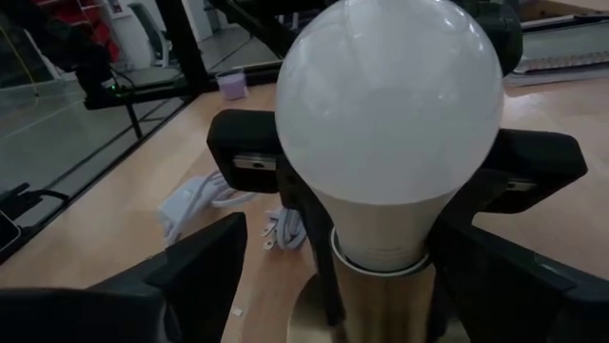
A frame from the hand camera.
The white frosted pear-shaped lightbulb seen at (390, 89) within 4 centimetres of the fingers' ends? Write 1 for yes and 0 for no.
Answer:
0
